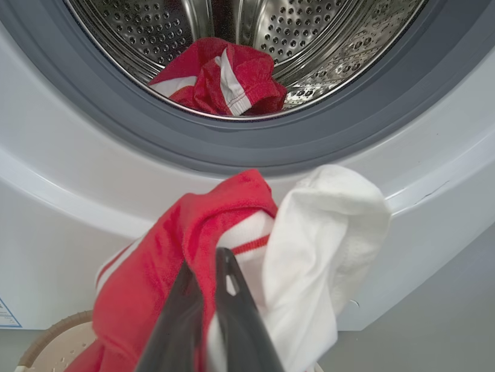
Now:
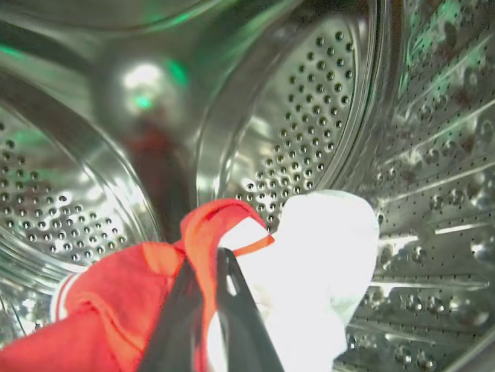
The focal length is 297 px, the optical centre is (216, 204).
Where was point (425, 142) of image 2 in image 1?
out of view
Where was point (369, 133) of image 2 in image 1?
out of view
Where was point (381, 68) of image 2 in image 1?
out of view
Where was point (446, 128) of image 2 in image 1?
out of view
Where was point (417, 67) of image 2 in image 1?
out of view
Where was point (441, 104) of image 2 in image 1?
out of view
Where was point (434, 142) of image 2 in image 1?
out of view
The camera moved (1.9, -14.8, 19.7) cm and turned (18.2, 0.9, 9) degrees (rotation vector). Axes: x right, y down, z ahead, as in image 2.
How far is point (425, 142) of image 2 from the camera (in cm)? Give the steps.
In image 1: out of view, so can't triangulate
Depth by eye ≈ 27.6 cm
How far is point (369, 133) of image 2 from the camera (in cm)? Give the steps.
In image 1: out of view, so can't triangulate
Depth by eye ≈ 33.6 cm
